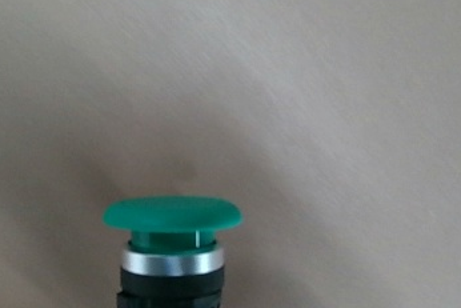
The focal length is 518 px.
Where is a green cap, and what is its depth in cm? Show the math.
Pixel: (172, 212)
Opposite edges: (109, 225), (234, 225)
Apparent size = 234 - 109 = 125 px
Actual size ~ 3.5 cm
Depth = focal length * actual size / apparent size = 518 * 3.5 / 125 = 14.5 cm
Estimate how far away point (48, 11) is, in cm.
18.3
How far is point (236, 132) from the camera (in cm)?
19.1
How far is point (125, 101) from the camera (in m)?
0.188
